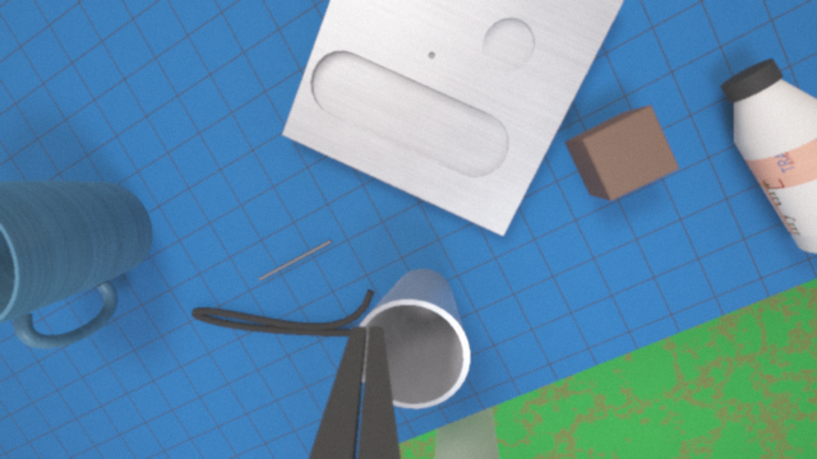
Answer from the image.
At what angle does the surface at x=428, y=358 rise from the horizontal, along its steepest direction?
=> 84 degrees
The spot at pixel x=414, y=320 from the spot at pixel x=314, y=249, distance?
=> 0.108m
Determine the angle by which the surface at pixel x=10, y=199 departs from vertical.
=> 1 degree
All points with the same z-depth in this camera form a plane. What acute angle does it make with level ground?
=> 12 degrees
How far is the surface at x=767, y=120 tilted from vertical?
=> 45 degrees
